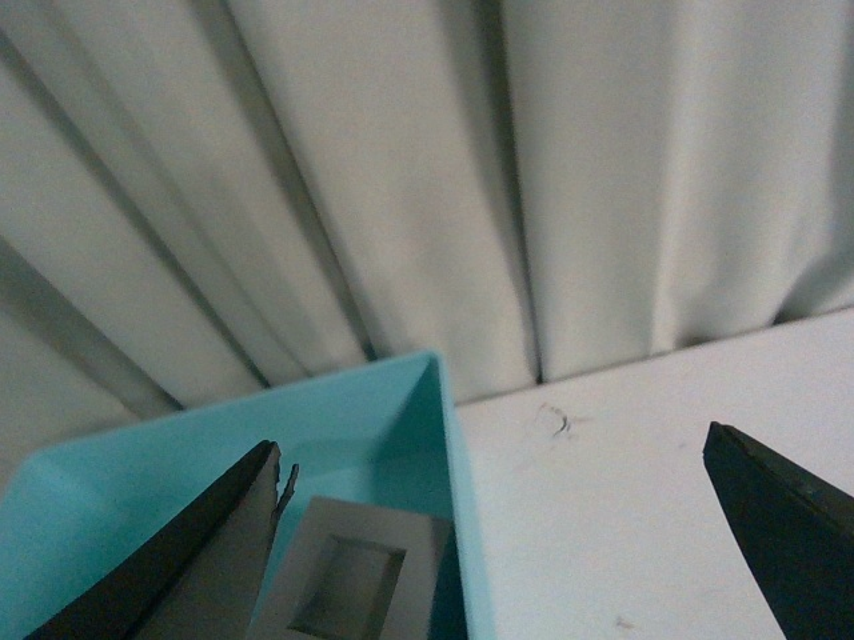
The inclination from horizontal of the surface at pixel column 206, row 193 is 85°.
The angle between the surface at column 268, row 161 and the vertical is 4°.
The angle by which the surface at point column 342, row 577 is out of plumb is 85°.
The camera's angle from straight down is 48°.
